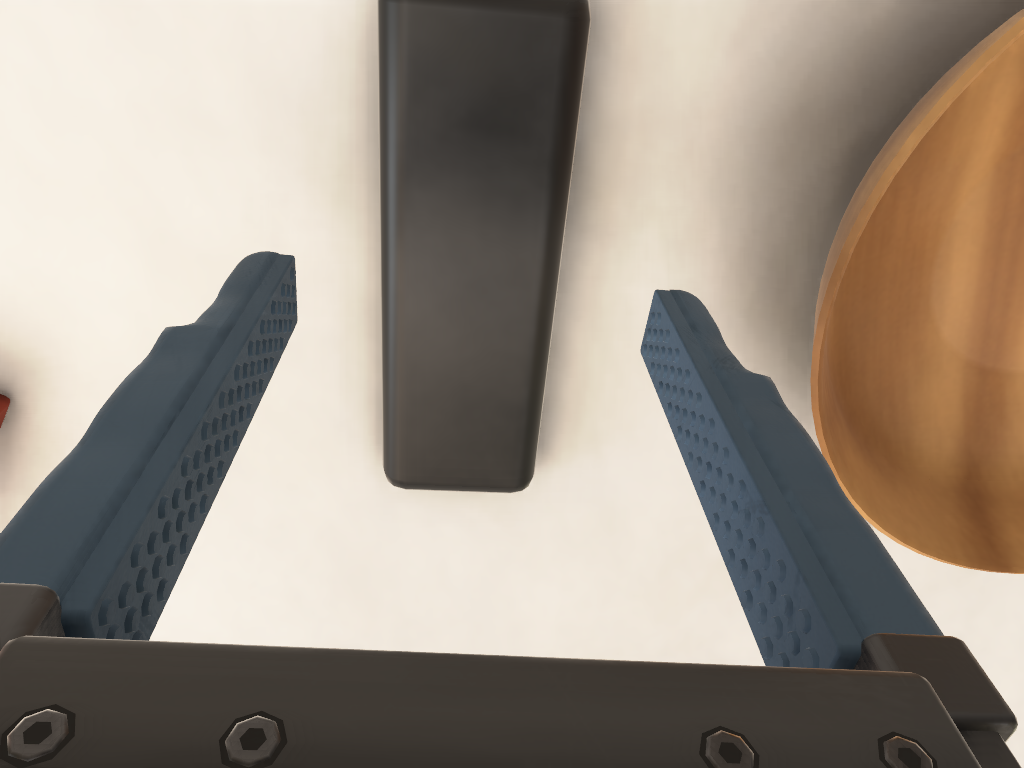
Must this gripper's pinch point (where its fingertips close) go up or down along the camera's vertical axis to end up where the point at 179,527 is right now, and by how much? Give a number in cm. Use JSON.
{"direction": "down", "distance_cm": 3.8}

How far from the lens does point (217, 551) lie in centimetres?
26.2

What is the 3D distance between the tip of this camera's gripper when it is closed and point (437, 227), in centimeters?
3.1

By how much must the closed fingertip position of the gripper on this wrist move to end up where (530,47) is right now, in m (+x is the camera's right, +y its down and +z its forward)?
(0.013, -0.059, -0.002)

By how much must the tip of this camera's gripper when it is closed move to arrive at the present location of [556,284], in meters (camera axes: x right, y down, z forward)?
(0.021, -0.009, 0.033)

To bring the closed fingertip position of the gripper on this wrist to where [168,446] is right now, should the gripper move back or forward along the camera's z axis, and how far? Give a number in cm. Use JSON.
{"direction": "back", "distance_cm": 6.9}

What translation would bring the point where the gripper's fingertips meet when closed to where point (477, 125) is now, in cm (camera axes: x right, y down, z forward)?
(0.0, -4.4, 0.6)

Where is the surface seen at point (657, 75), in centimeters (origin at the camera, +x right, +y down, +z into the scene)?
(3.7, -7.9, 18.4)

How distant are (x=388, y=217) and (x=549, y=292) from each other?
0.05 metres

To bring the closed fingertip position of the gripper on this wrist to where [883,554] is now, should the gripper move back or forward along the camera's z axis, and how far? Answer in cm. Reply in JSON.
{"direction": "back", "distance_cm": 7.1}

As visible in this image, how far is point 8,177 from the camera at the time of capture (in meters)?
0.19

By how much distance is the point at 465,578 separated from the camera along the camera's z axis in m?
0.27

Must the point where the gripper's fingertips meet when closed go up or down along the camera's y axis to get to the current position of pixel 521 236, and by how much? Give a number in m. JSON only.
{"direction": "up", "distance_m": 0.020}

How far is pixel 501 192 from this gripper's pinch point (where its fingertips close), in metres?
0.03

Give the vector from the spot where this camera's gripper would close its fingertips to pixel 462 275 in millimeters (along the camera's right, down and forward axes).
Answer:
(-5, -11, 26)

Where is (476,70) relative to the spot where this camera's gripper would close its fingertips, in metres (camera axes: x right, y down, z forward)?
(0.000, -0.054, 0.000)

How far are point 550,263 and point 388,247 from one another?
43mm

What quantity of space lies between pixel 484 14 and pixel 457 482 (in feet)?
0.44

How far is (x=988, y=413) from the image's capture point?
0.758ft

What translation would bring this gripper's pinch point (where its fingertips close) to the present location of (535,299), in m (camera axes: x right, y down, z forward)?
(0.015, -0.005, 0.031)
